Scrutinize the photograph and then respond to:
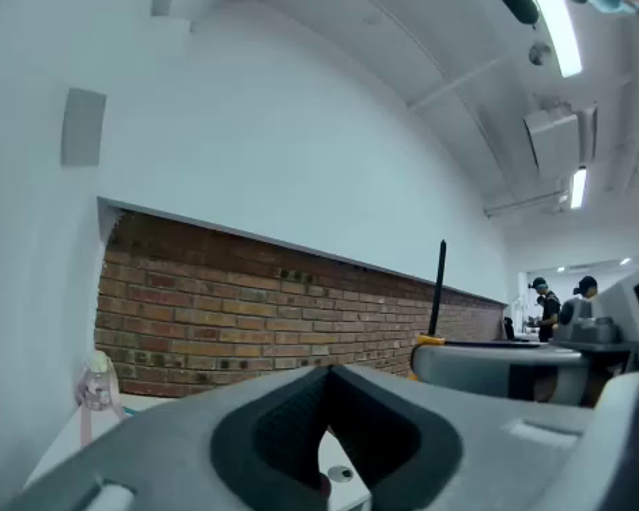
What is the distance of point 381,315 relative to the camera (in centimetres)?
125.2

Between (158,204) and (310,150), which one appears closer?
(158,204)

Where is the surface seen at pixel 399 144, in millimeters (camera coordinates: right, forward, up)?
(604, 1428, 867)

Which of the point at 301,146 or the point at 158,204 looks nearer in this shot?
the point at 158,204

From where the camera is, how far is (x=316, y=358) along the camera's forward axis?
952mm

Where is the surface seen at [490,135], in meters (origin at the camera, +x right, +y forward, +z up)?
(2.041, 1.853, 1.508)

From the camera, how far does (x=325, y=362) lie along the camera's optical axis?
0.975 m

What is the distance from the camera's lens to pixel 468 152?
213.9 cm

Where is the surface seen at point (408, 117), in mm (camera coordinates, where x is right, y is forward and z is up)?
(818, 1646, 1314)

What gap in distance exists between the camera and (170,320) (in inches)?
25.69

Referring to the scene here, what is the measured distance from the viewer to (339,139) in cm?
106.2

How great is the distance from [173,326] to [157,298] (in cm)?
12.1

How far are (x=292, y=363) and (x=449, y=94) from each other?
2.605 metres

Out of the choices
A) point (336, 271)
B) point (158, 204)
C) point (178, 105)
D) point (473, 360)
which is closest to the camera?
point (473, 360)

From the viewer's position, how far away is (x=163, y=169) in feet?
1.911

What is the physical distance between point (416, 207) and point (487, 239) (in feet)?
7.247

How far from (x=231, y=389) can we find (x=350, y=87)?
170.2 centimetres

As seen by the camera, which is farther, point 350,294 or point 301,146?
point 350,294

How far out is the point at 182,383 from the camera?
623 mm

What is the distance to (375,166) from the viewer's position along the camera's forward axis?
120.8cm

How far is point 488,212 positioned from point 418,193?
8.372 ft

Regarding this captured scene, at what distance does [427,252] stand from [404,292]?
0.356 m

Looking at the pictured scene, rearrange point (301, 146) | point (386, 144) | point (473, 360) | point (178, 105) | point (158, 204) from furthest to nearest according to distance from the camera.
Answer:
point (386, 144)
point (301, 146)
point (178, 105)
point (158, 204)
point (473, 360)
